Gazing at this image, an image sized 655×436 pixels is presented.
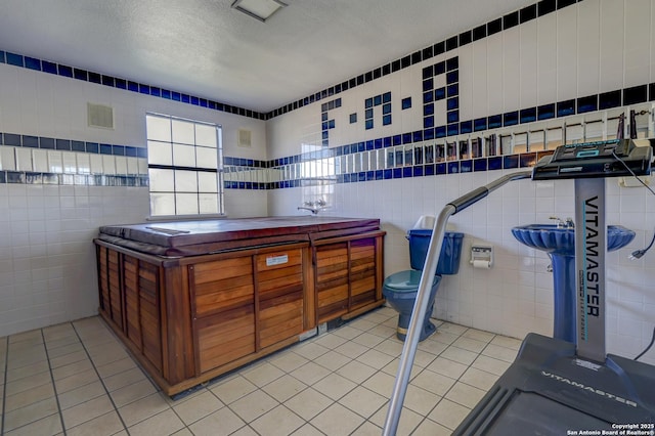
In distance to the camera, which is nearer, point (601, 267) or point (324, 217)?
point (601, 267)

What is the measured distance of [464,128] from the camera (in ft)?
9.62

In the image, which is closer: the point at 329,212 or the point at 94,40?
the point at 94,40

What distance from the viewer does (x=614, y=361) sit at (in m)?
1.53

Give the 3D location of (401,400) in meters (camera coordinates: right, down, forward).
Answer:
(0.25, 0.60, 1.07)

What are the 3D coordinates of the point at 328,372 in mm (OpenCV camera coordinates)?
(4, 1097, 2297)

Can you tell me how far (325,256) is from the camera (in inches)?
117

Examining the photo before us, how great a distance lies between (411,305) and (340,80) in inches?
108

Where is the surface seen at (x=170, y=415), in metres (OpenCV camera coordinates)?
(-0.91, 1.14, 1.87)

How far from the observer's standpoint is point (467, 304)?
3.00 metres

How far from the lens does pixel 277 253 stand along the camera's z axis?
100 inches

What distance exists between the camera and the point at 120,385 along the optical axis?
2.18 metres

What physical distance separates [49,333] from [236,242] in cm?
236

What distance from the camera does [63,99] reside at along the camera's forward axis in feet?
10.9

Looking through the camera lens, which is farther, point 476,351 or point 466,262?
point 466,262

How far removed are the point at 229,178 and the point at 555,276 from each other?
12.9 ft

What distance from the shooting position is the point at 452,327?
3021 millimetres

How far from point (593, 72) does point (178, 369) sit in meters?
3.48

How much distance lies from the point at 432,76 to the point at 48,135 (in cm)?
385

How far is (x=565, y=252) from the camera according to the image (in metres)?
2.00

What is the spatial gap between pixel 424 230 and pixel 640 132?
5.30 feet

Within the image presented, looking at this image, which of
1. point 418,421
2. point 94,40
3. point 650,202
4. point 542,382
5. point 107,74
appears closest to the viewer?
point 542,382

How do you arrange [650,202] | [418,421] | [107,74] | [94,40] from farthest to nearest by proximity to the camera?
[107,74] → [94,40] → [650,202] → [418,421]
